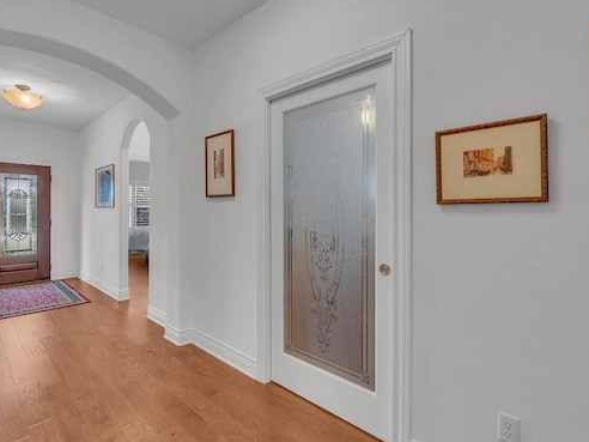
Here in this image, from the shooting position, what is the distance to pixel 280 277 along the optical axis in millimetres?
2338

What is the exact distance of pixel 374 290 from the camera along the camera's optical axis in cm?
188

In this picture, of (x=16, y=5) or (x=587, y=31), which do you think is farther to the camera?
(x=16, y=5)

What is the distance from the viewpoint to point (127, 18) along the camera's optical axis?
2464 millimetres

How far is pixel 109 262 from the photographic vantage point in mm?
4635

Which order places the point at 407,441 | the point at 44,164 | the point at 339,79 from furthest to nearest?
the point at 44,164 → the point at 339,79 → the point at 407,441

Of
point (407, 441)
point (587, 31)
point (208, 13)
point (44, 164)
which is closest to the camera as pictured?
point (587, 31)

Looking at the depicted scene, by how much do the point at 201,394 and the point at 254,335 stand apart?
52 cm

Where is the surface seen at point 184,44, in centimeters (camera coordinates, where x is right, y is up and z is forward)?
(-98, 157, 289)

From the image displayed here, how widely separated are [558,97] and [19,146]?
6726 millimetres

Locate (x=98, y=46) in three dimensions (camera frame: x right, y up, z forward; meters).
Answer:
(-1.47, 1.30, 2.36)

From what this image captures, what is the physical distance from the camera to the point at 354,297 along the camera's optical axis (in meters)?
1.97

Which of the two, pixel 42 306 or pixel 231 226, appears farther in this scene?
pixel 42 306

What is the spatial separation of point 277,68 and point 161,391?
2.34 meters

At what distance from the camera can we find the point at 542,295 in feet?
4.52

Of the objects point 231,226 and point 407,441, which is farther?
point 231,226

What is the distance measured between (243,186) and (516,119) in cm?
169

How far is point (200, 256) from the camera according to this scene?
2934mm

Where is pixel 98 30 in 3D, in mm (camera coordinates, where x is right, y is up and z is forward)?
(-1468, 1422, 2363)

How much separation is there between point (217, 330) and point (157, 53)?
7.87ft

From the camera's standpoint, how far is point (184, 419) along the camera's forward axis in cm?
192

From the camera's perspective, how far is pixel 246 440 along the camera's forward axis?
1781mm

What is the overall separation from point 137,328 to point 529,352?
10.7 feet
